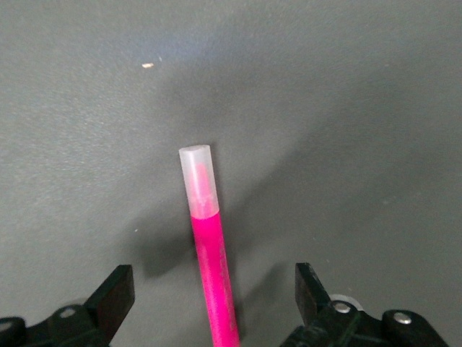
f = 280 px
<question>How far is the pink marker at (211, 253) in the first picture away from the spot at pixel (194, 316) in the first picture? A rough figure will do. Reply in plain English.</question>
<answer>The real-world distance between the pink marker at (211, 253) in the first picture and the spot at pixel (194, 316) in the first picture is approximately 53 millimeters.</answer>
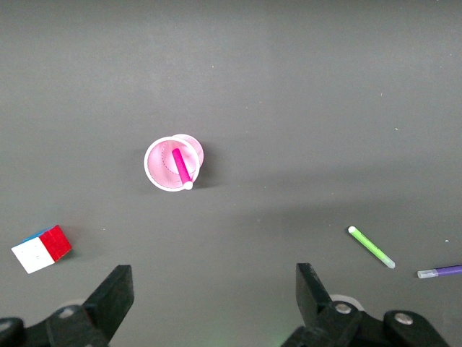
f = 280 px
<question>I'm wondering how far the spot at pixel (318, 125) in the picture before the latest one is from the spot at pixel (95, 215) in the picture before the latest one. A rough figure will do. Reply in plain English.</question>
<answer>The straight-line distance between the spot at pixel (95, 215) in the picture before the latest one and the spot at pixel (318, 125) in the picture before the latest one is 132 millimeters.</answer>
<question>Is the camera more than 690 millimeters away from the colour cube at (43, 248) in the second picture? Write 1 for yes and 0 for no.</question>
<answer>0</answer>
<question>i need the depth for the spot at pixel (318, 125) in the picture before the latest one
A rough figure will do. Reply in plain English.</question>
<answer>From where the picture was taken, the spot at pixel (318, 125) in the picture before the latest one is about 152 millimeters away.</answer>
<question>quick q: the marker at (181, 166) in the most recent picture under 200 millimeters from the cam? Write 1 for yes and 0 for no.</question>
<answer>0</answer>
